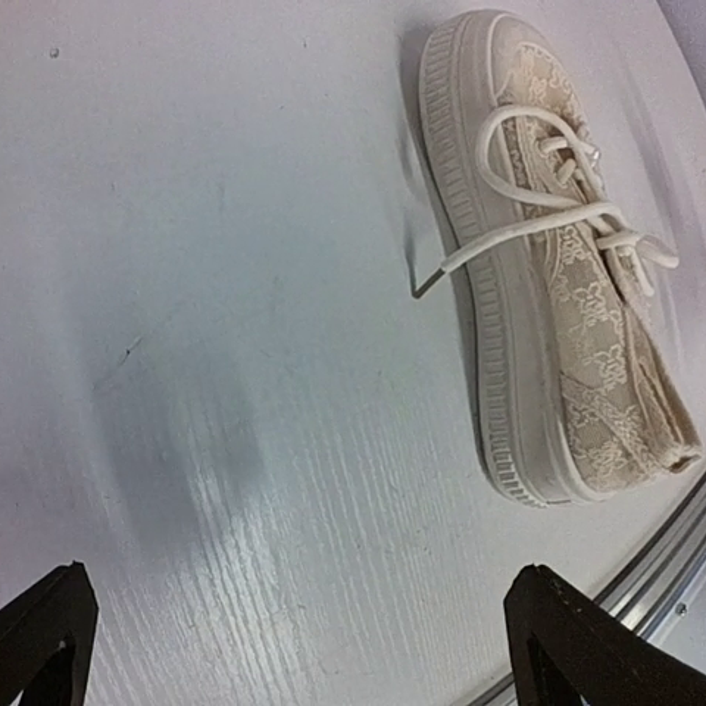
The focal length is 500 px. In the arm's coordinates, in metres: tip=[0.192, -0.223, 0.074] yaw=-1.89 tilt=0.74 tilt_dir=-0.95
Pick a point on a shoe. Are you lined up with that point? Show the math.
Shoe: pixel (581, 415)
Going straight down, the gripper lands at: (201, 522)
Error right in the image ≈ 0.140 m
Error up in the image ≈ 0.033 m
Image right, in the arm's axes = (cos(yaw), sin(yaw)) = (cos(-1.89), sin(-1.89)) = (-0.314, -0.949)
Image up, in the arm's axes = (-sin(yaw), cos(yaw)) = (0.949, -0.314)
Move = error right × image right + error up × image up = 0.140 × (-0.314, -0.949) + 0.033 × (0.949, -0.314) = (-0.013, -0.143) m
New position = tip + move = (0.192, -0.223) + (-0.013, -0.143) = (0.179, -0.366) m
Distance to move = √((-0.013)² + (-0.143)²) = 0.144 m
Lined up (within 0.02 m)? 0.144 ≥ 0.02, so no
